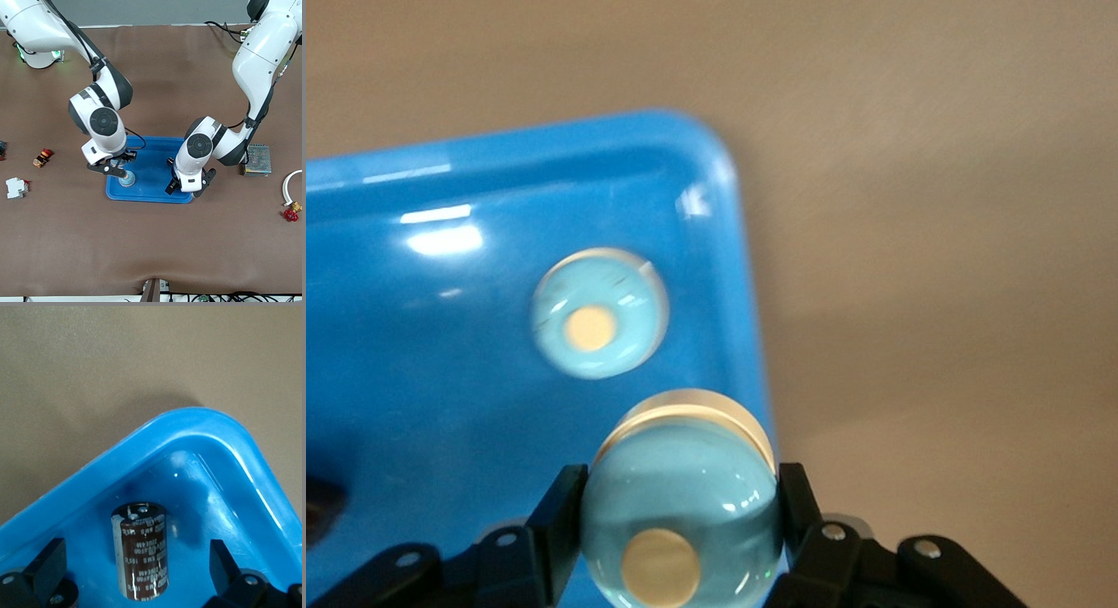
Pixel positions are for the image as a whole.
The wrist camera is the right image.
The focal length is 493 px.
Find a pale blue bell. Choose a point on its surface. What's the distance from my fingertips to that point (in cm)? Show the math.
Where the fingertips would meet: at (683, 484), depth ≈ 16.4 cm
Pale blue bell: at (685, 474), depth ≈ 13.1 cm
Ahead = object depth - fingertip depth = 13.1 - 16.4 = -3.3 cm
Right of the fingertips ≈ 0.3 cm
Down from the fingertips ≈ -1.5 cm
Total distance = √(ahead² + right² + down²) = √((-3.3)² + 0.3² + (-1.5)²) = 3.6 cm
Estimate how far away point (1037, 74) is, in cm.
24.9
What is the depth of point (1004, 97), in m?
0.25
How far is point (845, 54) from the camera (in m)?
0.24
